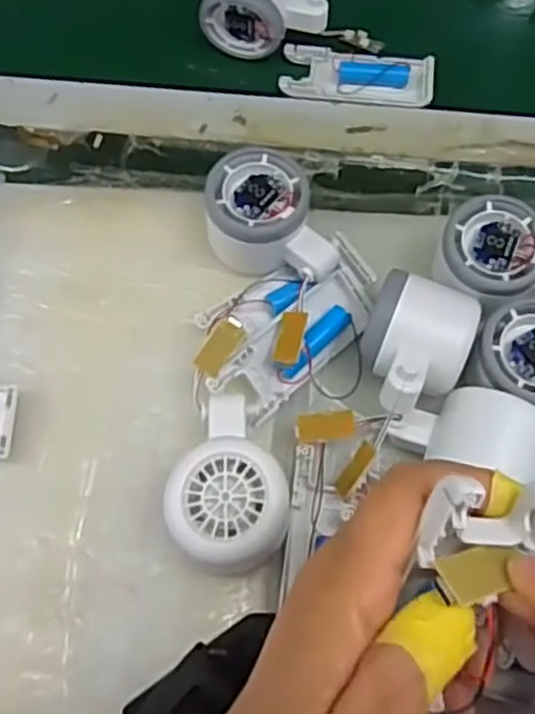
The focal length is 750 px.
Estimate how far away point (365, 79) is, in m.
0.516
